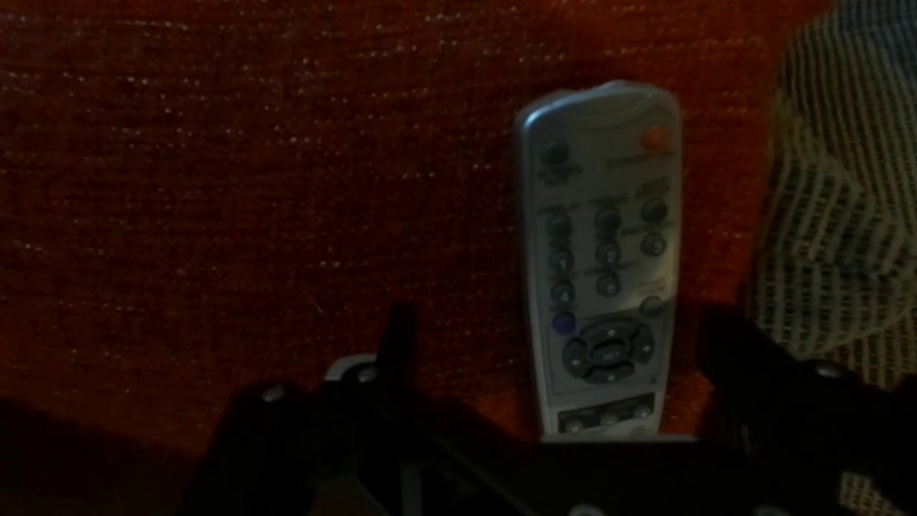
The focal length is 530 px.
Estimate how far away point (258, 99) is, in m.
0.172
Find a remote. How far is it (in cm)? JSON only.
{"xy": [597, 135], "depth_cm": 14.0}
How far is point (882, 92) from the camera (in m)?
0.301
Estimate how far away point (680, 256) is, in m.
0.159
